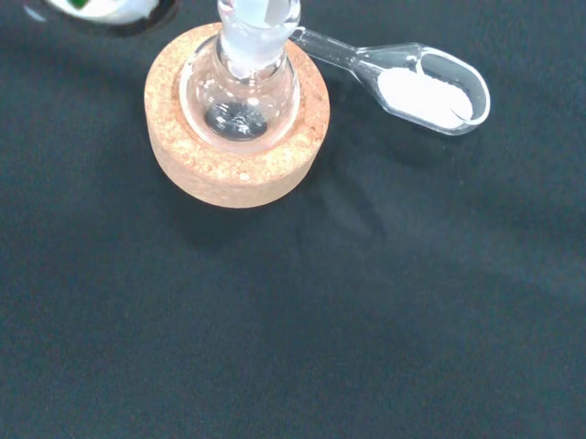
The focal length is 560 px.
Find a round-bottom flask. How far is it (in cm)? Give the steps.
Position in the image: (239, 84)
Endpoints: (180, 76), (296, 76)
Size in pixels = 296 − 180 = 116 px
Physical size ≈ 4.7 cm
Depth = focal length × physical size / size in pixels = 560 × 4.7 / 116 = 22.7 cm
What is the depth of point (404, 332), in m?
0.246
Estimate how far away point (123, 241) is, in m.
0.236
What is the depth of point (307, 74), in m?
0.246
